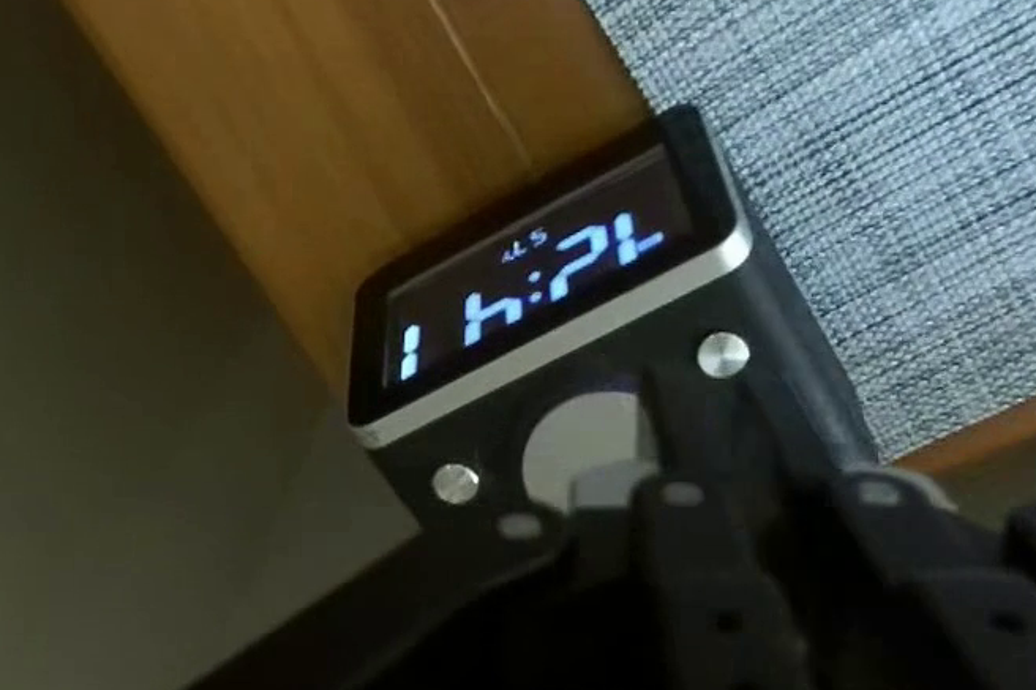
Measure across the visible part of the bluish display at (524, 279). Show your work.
Physical size ~ 7.8 cm
Edge pixels: (388, 353), (679, 195)
Size in the image = sqrt((679 - 388)**2 + (353 - 195)**2) = 331 px
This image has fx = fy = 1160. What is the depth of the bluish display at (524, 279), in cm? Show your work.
Distance = focal length * physical size / size in the image = 1160 * 7.8 / 331 = 27.3 cm
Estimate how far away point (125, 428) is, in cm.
63.3
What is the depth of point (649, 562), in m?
0.110
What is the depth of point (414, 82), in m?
0.289
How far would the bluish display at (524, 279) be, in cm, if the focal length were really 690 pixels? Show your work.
Distance = focal length * physical size / size in the image = 690 * 7.8 / 331 = 16.3 cm
